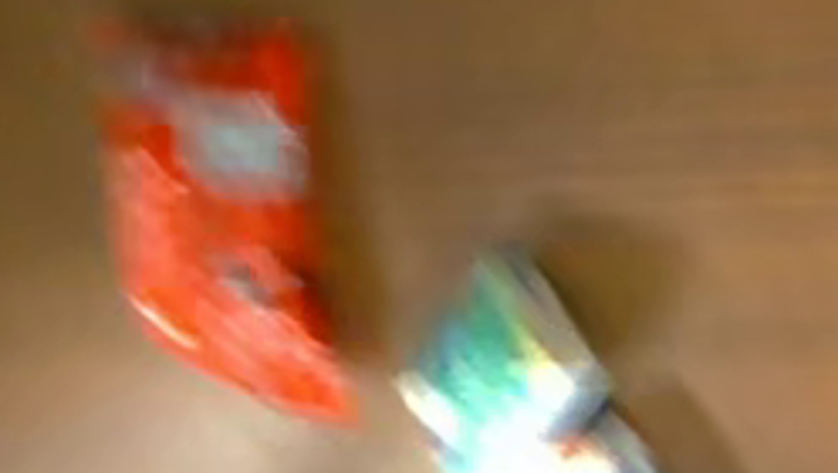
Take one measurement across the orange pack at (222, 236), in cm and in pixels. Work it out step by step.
Real size ≈ 16.2 cm
Opposite edges: (197, 28), (241, 387)
Size in the image = sqrt((241 - 197)^2 + (387 - 28)^2) = 362 px
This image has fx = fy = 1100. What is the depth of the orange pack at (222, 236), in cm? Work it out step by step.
Depth = focal length * real size / size in the image = 1100 * 16.2 / 362 = 49.2 cm
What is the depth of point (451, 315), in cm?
43.8
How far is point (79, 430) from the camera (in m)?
0.594
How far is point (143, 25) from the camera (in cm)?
49.0
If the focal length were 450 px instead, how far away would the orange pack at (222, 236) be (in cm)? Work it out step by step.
Depth = focal length * real size / size in the image = 450 * 16.2 / 362 = 20.1 cm
